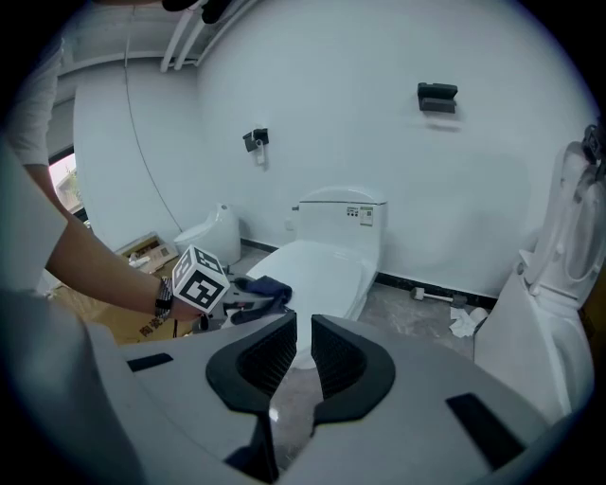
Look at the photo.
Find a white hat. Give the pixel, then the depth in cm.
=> The camera can't see the white hat from here.
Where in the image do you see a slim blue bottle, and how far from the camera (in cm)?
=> I can't see the slim blue bottle here.
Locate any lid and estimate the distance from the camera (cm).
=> x=317, y=270, 43.0 centimeters
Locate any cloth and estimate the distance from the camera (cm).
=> x=267, y=287, 29.6 centimeters
